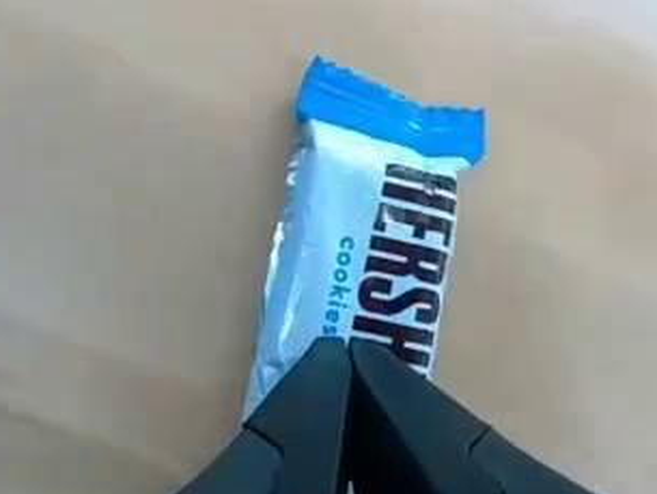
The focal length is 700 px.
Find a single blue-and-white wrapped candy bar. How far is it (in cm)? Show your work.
Position in the image: (365, 229)
Opposite edges: (275, 235), (449, 266)
Span in the image = sqrt((449 - 275)^2 + (266 - 235)^2) = 177 px
Physical span ≈ 3.0 cm
Distance = focal length * physical span / span in the image = 700 * 3.0 / 177 = 11.9 cm
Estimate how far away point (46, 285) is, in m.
0.116
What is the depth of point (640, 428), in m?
0.129
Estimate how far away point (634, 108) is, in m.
0.134
